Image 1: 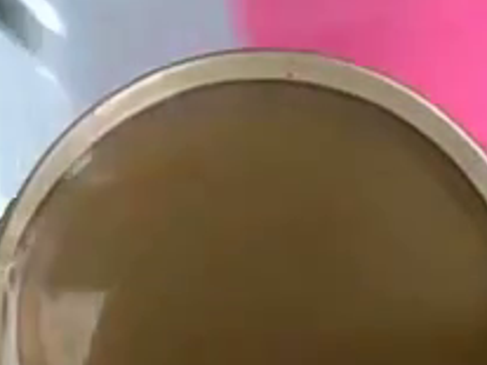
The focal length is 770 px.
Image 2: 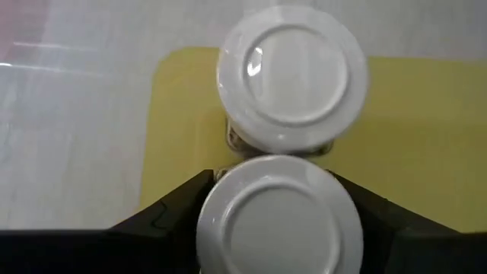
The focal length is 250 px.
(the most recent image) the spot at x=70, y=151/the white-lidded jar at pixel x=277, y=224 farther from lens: The spot at x=70, y=151.
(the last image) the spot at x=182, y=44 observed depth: 19.2 centimeters.
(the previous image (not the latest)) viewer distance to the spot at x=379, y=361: 8.1 centimeters.
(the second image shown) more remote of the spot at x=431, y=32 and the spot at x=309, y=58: The spot at x=431, y=32.
